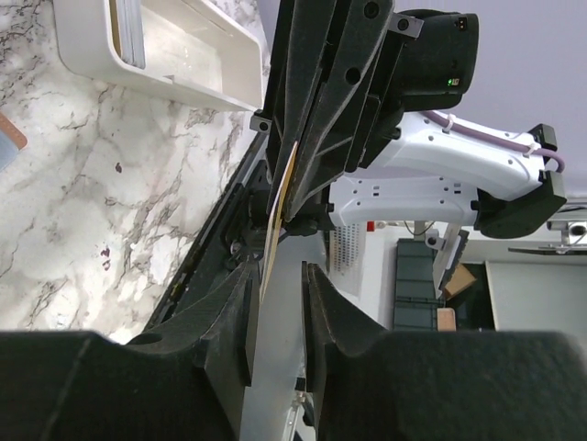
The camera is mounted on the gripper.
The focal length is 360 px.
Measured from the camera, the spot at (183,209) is 43.2cm away.
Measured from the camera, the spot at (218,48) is 47.8cm away.
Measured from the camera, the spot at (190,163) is 44.3cm away.
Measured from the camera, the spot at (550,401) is 2.9cm away.
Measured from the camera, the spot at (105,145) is 31.9cm away.
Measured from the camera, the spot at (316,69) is 18.5cm away.
